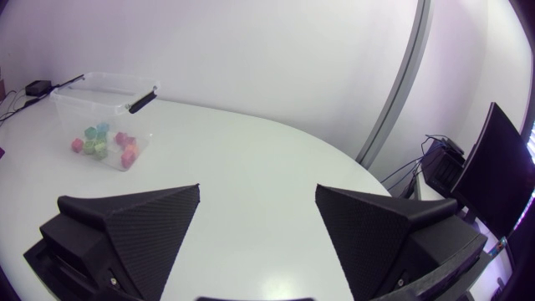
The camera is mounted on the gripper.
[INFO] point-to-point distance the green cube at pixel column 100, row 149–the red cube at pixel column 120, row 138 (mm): 91
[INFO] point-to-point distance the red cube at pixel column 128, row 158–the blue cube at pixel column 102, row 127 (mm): 104
